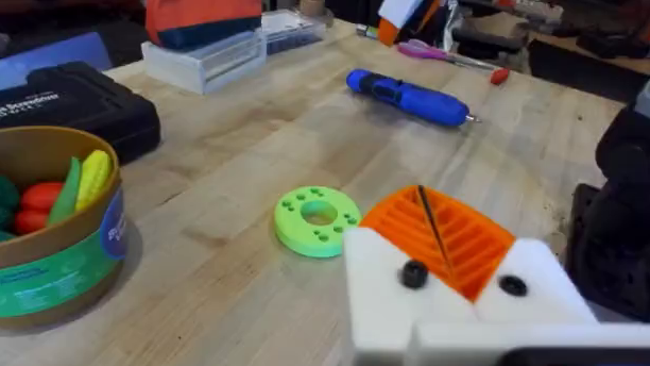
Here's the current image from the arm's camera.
Q: Which is the more faraway one, the spot at pixel (563, 115) or the spot at pixel (507, 160)?
A: spot at pixel (563, 115)
Q: Which of these two is further from the camera: the spot at pixel (126, 76), the spot at pixel (569, 179)?
A: spot at pixel (126, 76)
Q: What is the distance between the camera and the spot at pixel (97, 96) (cm)? Number only.
A: 43.9
Q: How far is the spot at pixel (337, 175) from where the picture was taken (cm)? Number only.
A: 47.5
